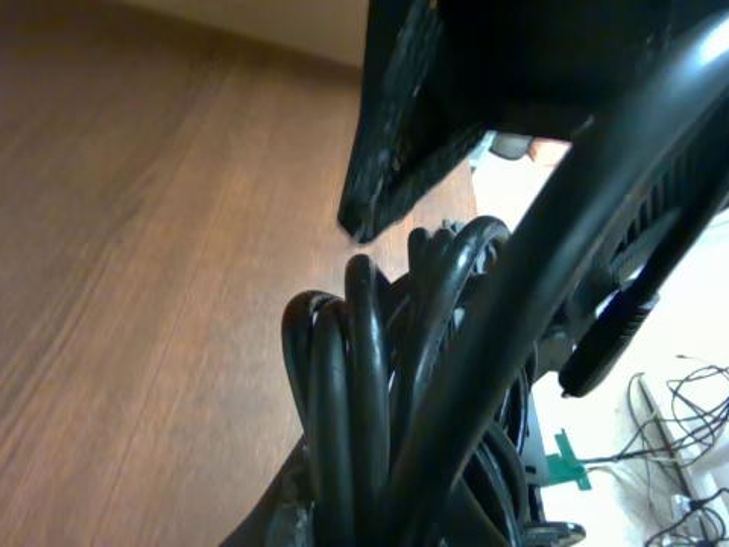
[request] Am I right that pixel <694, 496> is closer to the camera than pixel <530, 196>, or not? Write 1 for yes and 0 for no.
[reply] 1
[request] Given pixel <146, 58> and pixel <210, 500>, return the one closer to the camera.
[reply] pixel <210, 500>
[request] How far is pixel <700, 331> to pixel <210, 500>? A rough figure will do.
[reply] 2.18 m
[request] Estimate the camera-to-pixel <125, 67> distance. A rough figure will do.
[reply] 0.64 m
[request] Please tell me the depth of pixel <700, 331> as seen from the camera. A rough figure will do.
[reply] 1.94 m
